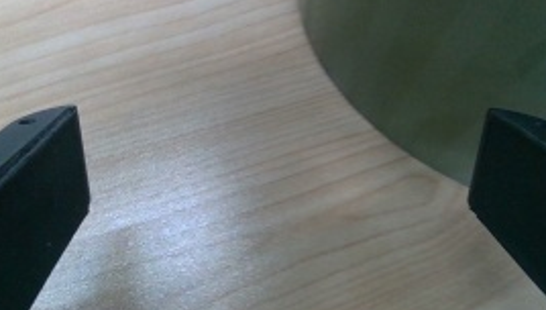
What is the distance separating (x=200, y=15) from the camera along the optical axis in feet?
0.53

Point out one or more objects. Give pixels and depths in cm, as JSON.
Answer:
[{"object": "bucket", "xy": [496, 19], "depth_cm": 9.8}]

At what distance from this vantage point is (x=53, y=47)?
0.15 meters

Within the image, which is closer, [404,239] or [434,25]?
[434,25]

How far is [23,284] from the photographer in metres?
0.07

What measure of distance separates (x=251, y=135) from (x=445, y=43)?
61mm

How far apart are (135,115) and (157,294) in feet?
0.18

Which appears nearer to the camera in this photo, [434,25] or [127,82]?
[434,25]

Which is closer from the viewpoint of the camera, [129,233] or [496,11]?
[496,11]

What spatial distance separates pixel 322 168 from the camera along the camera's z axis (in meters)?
0.14

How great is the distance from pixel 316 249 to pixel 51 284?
70 mm

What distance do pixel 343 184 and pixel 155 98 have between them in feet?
0.21

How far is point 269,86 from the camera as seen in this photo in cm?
14.9

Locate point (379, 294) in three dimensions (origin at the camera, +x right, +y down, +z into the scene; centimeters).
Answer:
(2.9, 3.7, 12.1)

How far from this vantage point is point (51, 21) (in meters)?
0.15

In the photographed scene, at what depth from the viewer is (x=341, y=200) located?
0.13m

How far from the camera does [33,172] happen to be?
7.2 cm

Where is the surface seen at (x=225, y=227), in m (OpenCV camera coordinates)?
(-0.014, 0.020, 0.124)
